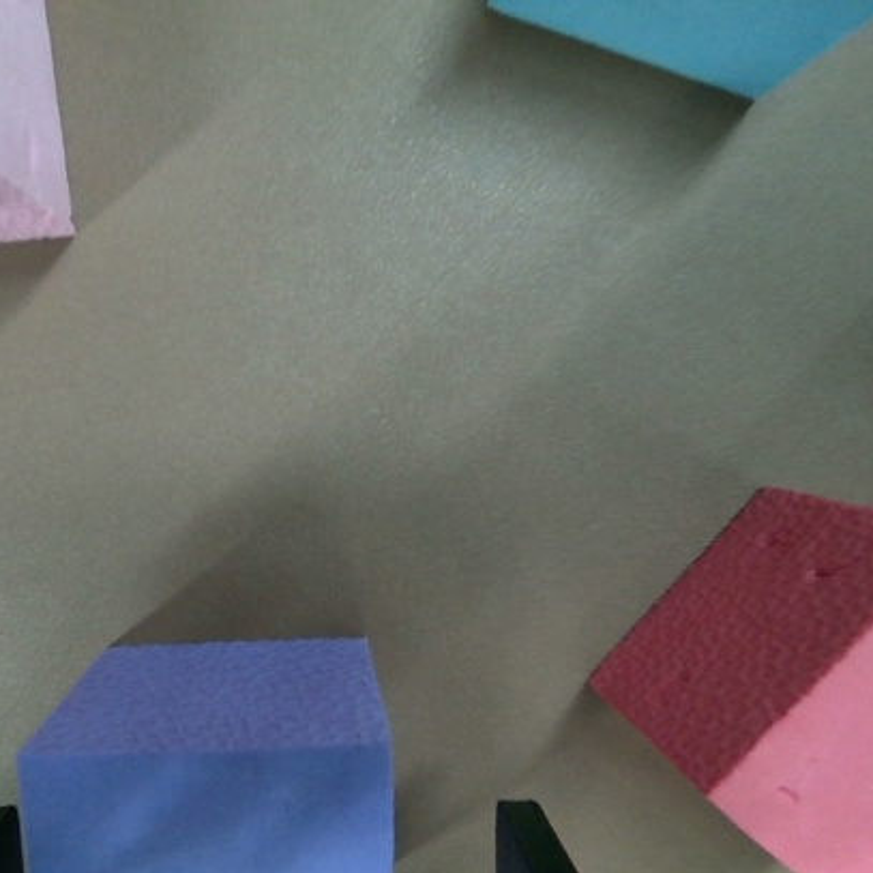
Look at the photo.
- I'm teleoperating. How do I nudge the gripper in its own frame to get to the purple block at column 211, row 783 in centimetres? Just the number. Positive means left and up and forward.
= [0.6, 2.1, -3.1]
- vertical gripper-frame offset to the pink block at column 811, row 674 in centimetres? Just the number. Positive means up.
= 3.7
- What depth would a depth sensor at the camera report for the pink block at column 811, row 674 in centimetres? Just the number.
= 13.4
- Is the pink block at column 811, row 674 leftward or rightward of the gripper?
= right
